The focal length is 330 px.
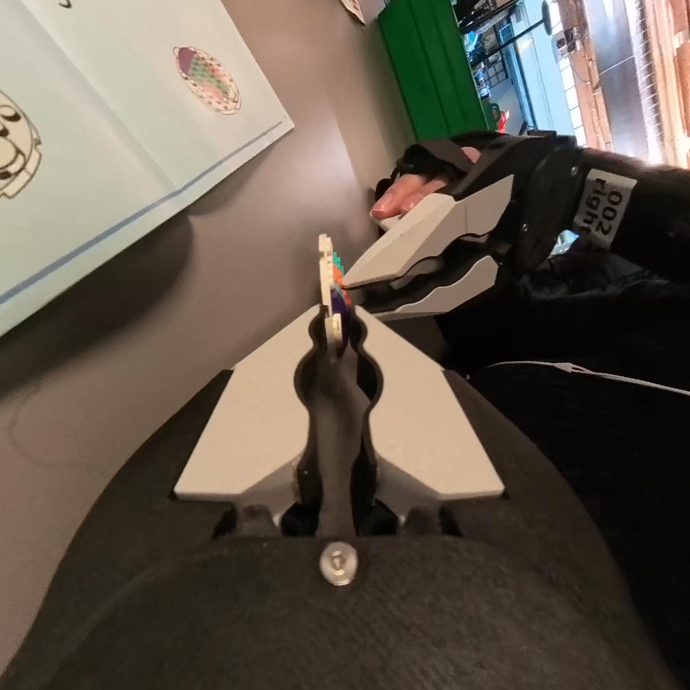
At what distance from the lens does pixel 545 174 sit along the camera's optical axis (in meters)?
0.172

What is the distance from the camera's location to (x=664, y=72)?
3.726 m

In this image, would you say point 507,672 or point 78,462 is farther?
point 78,462

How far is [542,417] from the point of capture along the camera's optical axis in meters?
0.217

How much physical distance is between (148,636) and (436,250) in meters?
0.159

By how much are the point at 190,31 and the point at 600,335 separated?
352 mm

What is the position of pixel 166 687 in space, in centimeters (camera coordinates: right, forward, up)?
(-2.1, 3.9, -4.1)

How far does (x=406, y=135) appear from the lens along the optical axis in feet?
1.568

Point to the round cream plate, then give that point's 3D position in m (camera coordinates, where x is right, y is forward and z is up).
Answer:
(325, 276), at (-0.008, 0.133, 0.028)

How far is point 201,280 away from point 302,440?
8.1 centimetres

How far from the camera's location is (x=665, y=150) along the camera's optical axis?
4.028 meters

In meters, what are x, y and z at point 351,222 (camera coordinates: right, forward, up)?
(0.005, 0.248, 0.094)

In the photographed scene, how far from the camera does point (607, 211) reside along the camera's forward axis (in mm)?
183

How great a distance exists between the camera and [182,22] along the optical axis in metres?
0.143

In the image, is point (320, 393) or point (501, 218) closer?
point (320, 393)

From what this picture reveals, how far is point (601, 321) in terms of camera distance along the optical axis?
290 millimetres

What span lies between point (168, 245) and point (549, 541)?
13.4 cm

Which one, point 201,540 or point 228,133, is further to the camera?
point 228,133
